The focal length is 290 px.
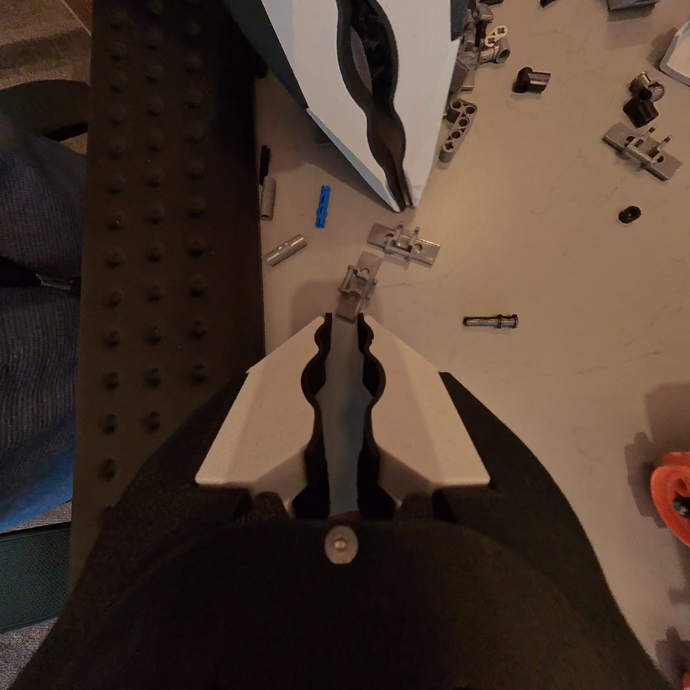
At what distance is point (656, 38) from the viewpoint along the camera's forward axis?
0.16 meters

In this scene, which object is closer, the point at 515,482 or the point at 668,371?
the point at 515,482

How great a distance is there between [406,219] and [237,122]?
11.0 centimetres

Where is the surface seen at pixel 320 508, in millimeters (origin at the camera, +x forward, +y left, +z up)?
(146, 12, -83)

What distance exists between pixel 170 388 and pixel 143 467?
8.6 centimetres

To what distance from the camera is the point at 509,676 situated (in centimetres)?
3.7

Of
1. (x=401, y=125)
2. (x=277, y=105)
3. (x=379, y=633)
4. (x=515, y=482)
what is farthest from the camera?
(x=277, y=105)

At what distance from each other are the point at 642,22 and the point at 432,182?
0.14 m

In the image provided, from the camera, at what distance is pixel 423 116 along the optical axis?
118 mm

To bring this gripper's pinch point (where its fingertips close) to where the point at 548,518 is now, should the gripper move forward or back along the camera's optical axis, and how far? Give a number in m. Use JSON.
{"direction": "back", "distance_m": 0.095}

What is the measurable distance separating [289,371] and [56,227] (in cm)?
21.5

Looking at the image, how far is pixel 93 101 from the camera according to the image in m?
0.17

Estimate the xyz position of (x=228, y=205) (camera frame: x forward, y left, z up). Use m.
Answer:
(0.154, 0.062, 0.075)

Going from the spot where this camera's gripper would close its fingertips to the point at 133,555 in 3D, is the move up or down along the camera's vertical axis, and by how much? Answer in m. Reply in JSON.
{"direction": "down", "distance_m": 0.052}

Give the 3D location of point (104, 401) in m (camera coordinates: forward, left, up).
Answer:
(0.145, 0.120, -0.028)

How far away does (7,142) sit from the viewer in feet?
0.62

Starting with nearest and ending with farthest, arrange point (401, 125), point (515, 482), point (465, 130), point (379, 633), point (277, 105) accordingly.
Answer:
point (379, 633), point (515, 482), point (401, 125), point (465, 130), point (277, 105)

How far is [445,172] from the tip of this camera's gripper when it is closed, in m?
0.10

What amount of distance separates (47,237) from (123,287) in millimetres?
91

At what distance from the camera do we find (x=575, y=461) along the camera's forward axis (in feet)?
0.45

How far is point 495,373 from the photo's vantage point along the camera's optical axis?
0.15m

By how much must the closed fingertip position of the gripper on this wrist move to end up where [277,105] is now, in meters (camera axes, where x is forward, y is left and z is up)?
(0.027, 0.042, 0.133)

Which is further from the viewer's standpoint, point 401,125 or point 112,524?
point 401,125

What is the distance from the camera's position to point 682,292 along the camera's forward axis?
0.463ft

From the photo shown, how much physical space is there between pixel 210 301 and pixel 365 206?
0.10 metres

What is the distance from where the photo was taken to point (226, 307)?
14.6 centimetres

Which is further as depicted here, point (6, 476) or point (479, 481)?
point (6, 476)
